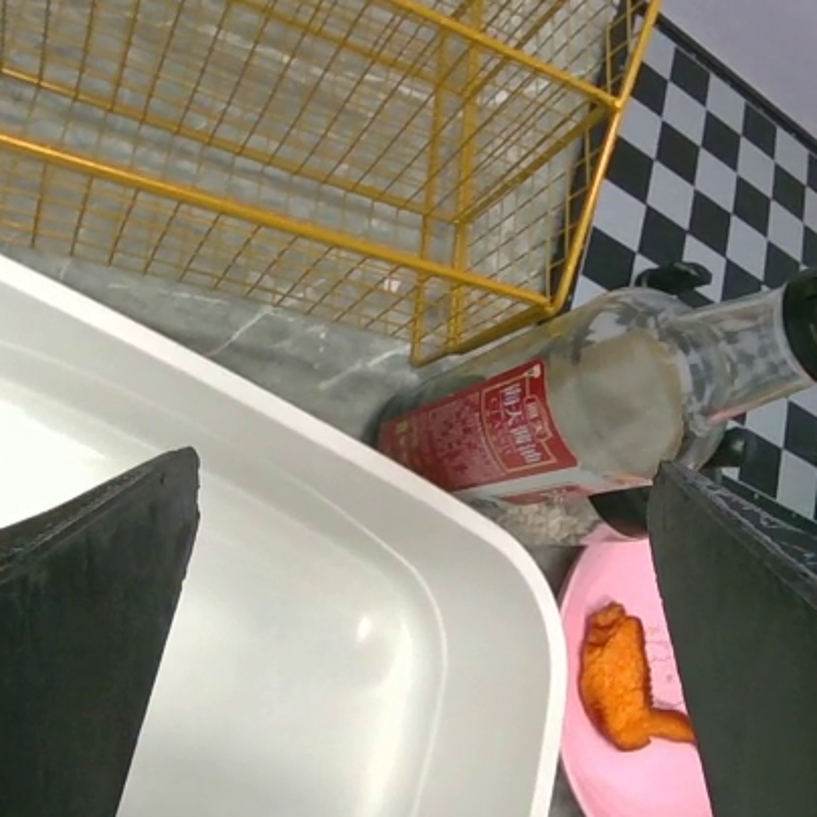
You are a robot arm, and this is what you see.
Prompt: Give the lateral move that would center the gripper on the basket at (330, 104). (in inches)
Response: About 2.4 in left.

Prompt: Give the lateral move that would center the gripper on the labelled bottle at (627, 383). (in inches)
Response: About 2.2 in right.

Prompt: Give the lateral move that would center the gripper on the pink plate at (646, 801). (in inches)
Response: About 4.2 in right.

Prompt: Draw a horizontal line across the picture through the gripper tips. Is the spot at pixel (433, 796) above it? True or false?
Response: False.

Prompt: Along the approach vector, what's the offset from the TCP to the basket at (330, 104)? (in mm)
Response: About 294 mm.

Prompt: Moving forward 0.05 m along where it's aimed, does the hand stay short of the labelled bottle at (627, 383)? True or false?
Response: true

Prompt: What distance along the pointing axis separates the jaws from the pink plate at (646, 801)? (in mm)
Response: About 10 mm along the axis.

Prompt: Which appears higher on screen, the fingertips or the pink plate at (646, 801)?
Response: The fingertips are higher in the photo.

